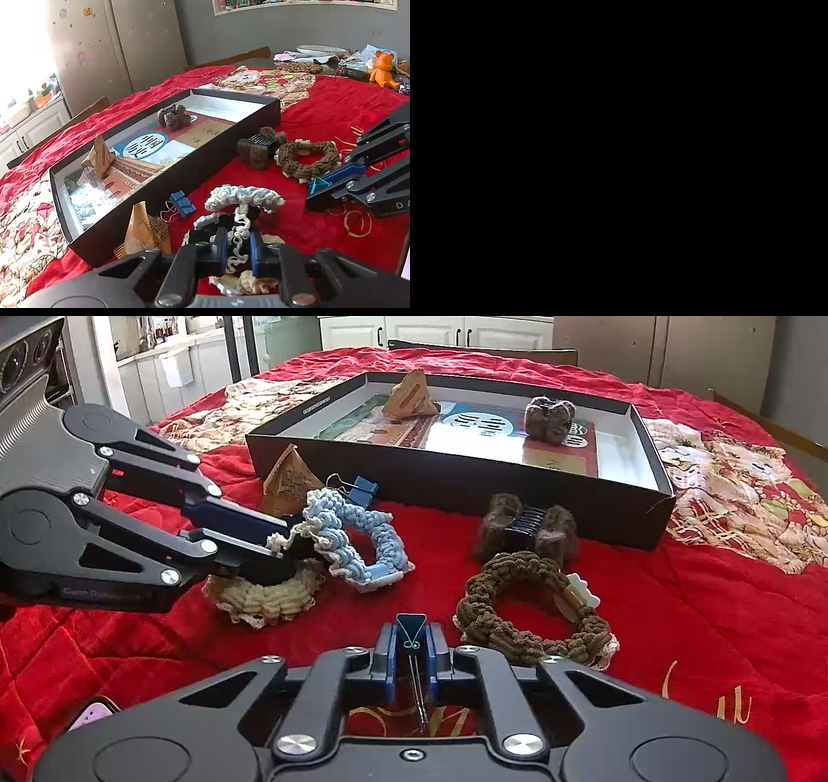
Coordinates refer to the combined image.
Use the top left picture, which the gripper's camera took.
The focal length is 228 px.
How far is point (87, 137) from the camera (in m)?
0.44
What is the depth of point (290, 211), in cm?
20.6
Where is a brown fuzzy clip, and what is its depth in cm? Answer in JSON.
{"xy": [175, 116], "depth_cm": 35.1}
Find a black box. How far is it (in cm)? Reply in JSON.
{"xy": [227, 143], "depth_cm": 26.7}
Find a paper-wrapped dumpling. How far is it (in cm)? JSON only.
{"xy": [98, 155], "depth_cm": 27.6}
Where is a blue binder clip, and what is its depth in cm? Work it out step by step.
Pixel: (182, 203)
Edge pixels: (173, 192), (190, 214)
Apparent size = sqrt((190 - 173)^2 + (214 - 192)^2) = 28 px
Physical size: about 2.8 cm
Depth = focal length * physical size / apparent size = 228 * 2.8 / 28 = 22.8 cm
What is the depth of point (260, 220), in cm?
20.2
